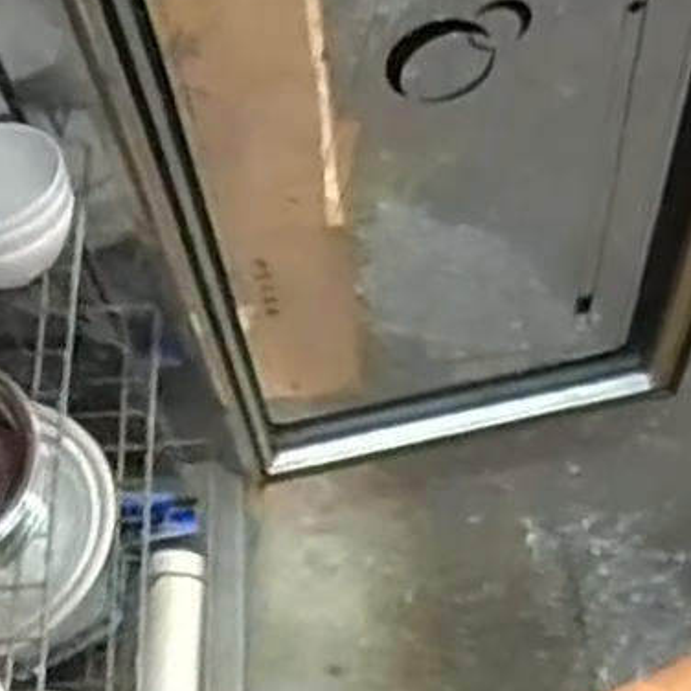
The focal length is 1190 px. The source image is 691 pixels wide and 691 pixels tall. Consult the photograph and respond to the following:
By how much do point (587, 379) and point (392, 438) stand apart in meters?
0.25

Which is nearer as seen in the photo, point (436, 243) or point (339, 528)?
point (339, 528)

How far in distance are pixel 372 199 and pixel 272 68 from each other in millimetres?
351

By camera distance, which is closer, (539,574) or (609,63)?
(539,574)

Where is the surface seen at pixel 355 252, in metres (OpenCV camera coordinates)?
(0.015, -0.137, 1.756)

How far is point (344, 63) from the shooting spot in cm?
193.9

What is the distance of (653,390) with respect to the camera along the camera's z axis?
4.824ft

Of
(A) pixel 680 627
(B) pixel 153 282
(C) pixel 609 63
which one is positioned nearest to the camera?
(B) pixel 153 282

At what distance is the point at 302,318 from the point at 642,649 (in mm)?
646

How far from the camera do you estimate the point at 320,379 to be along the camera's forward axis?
66.16 inches

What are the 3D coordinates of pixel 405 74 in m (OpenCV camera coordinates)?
(0.048, -0.219, 0.963)

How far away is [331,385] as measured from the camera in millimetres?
1678

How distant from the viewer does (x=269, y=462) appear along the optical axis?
144.0cm

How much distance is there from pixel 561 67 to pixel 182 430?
30.04 inches

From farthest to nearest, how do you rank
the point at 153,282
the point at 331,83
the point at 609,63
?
the point at 331,83 > the point at 609,63 > the point at 153,282

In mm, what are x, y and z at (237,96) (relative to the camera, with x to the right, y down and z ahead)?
(-175, -406, 1944)

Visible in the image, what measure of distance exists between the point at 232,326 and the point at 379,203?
62.3 centimetres

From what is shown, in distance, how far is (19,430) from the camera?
79.3cm

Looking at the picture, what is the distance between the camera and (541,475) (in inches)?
61.93

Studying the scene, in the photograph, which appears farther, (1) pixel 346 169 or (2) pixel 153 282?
(1) pixel 346 169

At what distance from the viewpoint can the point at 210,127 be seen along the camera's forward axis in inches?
74.42

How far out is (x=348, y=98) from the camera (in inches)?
72.43

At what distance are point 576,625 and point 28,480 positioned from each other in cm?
86.1
